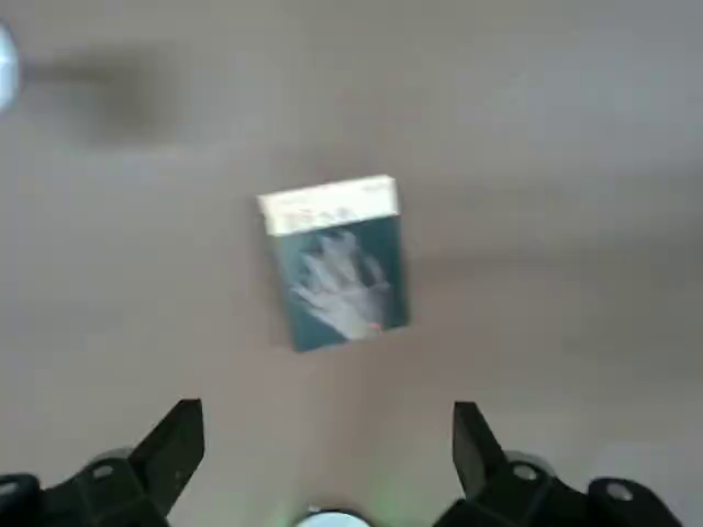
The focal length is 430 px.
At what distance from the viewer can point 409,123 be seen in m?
0.542

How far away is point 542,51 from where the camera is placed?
0.529 m

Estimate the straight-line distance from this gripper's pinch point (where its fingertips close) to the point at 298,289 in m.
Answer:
0.397

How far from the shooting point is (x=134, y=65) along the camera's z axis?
50.1 cm

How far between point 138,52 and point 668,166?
2.295 feet

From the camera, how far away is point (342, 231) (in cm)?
54.7

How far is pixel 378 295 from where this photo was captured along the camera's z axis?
1.896 ft

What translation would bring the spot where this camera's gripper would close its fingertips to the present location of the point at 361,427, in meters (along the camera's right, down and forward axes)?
(0.021, 0.192, 0.497)

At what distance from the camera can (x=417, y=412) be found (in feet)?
2.143

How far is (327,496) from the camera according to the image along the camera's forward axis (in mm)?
682

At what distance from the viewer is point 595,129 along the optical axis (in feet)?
1.835

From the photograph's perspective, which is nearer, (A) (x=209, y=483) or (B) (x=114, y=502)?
(B) (x=114, y=502)

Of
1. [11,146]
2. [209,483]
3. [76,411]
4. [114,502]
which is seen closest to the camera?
[114,502]

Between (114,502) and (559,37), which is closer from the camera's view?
(114,502)

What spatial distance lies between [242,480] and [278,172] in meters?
0.475

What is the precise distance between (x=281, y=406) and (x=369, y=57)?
1.623 ft

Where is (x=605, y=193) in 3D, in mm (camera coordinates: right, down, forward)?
(348, -105, 583)

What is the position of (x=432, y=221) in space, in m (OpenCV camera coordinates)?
(0.107, -0.066, 0.579)

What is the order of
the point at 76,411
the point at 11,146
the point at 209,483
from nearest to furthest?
1. the point at 11,146
2. the point at 76,411
3. the point at 209,483

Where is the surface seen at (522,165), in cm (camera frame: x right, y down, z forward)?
(22.5, -13.9, 56.5)

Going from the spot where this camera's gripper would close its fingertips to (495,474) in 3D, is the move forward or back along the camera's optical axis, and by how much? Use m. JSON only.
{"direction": "back", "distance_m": 0.057}

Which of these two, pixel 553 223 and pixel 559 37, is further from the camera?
pixel 553 223

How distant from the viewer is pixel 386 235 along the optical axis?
0.562 metres

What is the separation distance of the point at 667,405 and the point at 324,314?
58.1cm

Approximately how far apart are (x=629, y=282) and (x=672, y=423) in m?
0.270

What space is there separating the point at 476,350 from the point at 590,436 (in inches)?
10.20

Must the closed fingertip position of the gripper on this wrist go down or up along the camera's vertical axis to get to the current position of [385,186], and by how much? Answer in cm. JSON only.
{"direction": "up", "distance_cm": 15.7}
